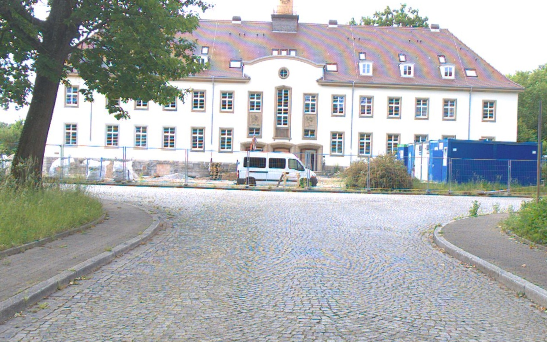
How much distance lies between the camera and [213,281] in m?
9.26

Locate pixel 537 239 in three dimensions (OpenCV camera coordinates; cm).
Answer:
(529, 131, 1403)

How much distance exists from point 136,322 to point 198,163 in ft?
225

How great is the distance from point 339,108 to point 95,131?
2558 centimetres

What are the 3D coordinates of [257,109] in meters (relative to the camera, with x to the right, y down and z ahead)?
(-1.65, -6.20, 75.31)

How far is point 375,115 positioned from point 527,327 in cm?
6878

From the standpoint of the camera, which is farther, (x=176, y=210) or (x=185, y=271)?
(x=176, y=210)

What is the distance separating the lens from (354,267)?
10.6m

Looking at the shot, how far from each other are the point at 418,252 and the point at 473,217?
27.8ft

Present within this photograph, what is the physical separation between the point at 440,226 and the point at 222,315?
1159cm

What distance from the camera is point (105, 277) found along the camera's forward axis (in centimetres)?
970

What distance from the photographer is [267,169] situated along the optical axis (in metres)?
46.7

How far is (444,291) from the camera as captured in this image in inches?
356

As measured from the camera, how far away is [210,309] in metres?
7.51

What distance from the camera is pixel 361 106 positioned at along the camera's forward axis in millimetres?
75241

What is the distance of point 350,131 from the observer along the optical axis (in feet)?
247

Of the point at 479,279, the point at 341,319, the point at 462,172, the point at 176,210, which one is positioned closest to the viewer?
the point at 341,319

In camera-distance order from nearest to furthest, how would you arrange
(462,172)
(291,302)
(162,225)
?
(291,302), (162,225), (462,172)

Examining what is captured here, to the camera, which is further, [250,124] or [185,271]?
[250,124]

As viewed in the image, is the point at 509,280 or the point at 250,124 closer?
the point at 509,280

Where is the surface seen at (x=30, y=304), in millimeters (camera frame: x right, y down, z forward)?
(-2620, 1372, 7856)

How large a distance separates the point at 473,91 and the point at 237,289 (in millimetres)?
70506

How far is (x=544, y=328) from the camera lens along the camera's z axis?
7260 mm
